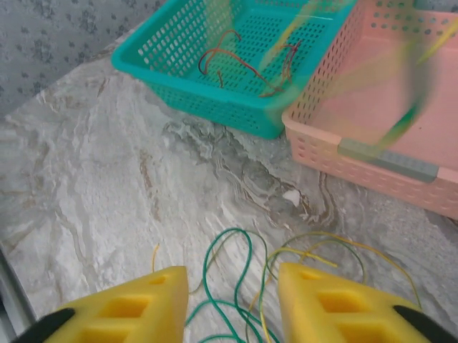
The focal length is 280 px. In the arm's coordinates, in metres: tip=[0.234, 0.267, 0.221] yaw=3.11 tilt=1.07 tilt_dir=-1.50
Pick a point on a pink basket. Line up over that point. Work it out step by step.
Pink basket: at (355, 111)
Spot straight below the gripper: (275, 335)
Gap right in the picture: about 0.134 m
Gap up in the picture: about 0.253 m
Picture right, in the arm's axes = (cos(yaw), sin(yaw)) = (cos(3.11), sin(3.11)) = (-1.000, 0.032)
Picture up, in the arm's axes = (-sin(yaw), cos(yaw)) = (-0.032, -1.000)
Move = gap right * picture right + gap up * picture up = 0.134 * (-1.000, 0.032) + 0.253 * (-0.032, -1.000) = (-0.142, -0.249) m
New position = tip + move = (0.234, 0.267) + (-0.142, -0.249) = (0.092, 0.018) m
Length of the move = sqrt((-0.142)^2 + (-0.249)^2) = 0.287 m
Lined up already (within 0.02 m)? 0.287 >= 0.02, so no
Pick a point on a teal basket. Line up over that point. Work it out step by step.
Teal basket: at (161, 53)
Spot straight below the gripper: (275, 335)
Gap right in the picture: about -0.127 m
Gap up in the picture: about 0.365 m
Picture right, in the arm's axes = (cos(yaw), sin(yaw)) = (cos(3.11), sin(3.11)) = (-1.000, 0.032)
Picture up, in the arm's axes = (-sin(yaw), cos(yaw)) = (-0.032, -1.000)
Move = gap right * picture right + gap up * picture up = -0.127 * (-1.000, 0.032) + 0.365 * (-0.032, -1.000) = (0.115, -0.369) m
New position = tip + move = (0.234, 0.267) + (0.115, -0.369) = (0.349, -0.102) m
Length of the move = sqrt(0.115^2 + (-0.369)^2) = 0.387 m
Lined up already (within 0.02 m)? 0.387 >= 0.02, so no
